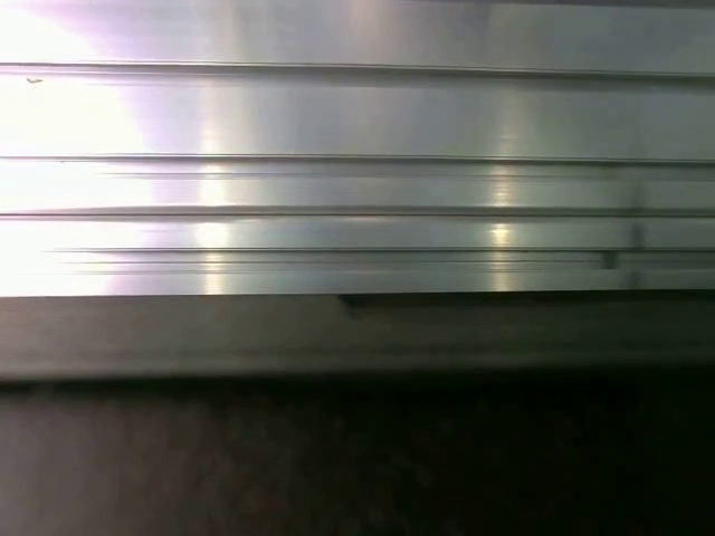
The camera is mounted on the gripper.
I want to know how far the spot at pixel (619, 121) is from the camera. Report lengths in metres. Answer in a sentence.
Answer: The camera sees the spot at pixel (619, 121) at a depth of 0.199 metres.
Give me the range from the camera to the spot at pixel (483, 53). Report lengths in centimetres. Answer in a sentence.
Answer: Seen from the camera, the spot at pixel (483, 53) lies at a depth of 19.4 centimetres.
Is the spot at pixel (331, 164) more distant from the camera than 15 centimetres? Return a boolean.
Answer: True
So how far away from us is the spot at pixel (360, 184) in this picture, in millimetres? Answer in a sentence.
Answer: The spot at pixel (360, 184) has a depth from the camera of 203 millimetres.
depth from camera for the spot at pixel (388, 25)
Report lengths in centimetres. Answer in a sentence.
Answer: In this image, the depth of the spot at pixel (388, 25) is roughly 19.2 centimetres.
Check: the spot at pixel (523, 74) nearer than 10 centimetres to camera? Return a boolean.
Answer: False
